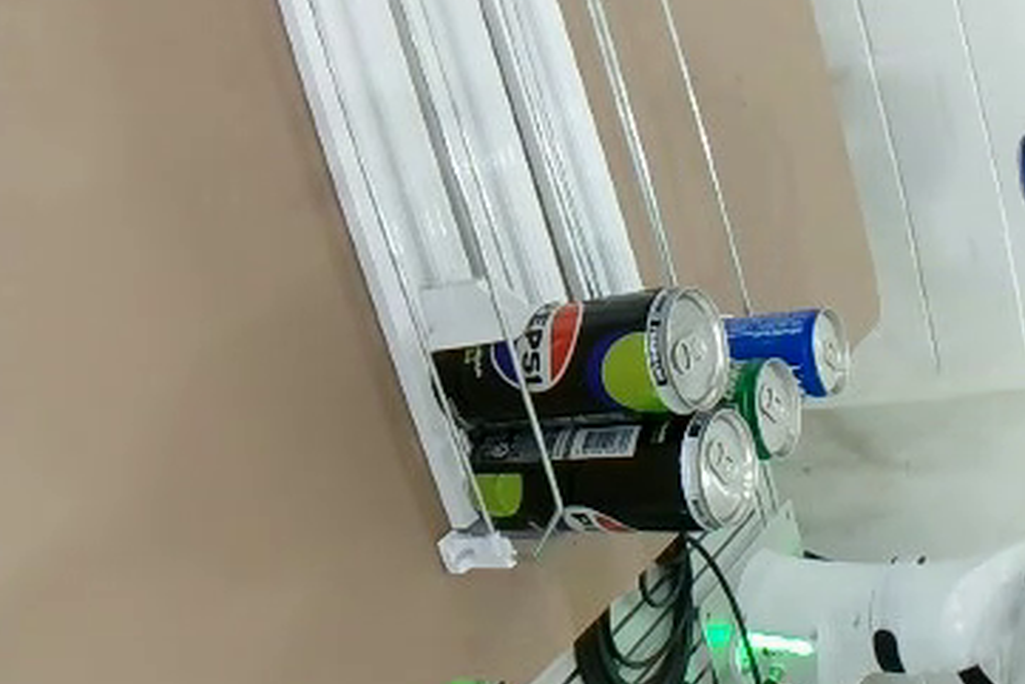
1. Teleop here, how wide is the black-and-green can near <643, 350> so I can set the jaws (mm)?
Probably around 51 millimeters.
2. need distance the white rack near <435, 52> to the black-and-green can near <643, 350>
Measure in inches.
Somewhere around 8.5 inches.
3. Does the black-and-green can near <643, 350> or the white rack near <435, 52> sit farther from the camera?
The white rack sits farther back.
